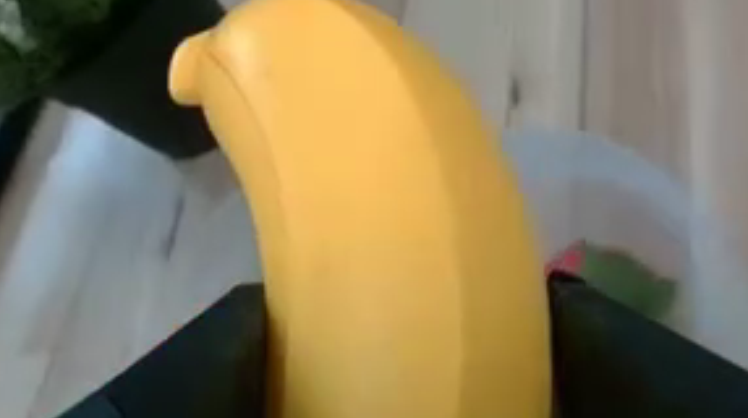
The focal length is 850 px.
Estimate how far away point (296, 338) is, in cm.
8.8
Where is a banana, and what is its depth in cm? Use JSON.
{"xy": [409, 353], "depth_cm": 8.2}
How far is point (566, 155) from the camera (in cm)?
21.9
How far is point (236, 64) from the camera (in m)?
0.112
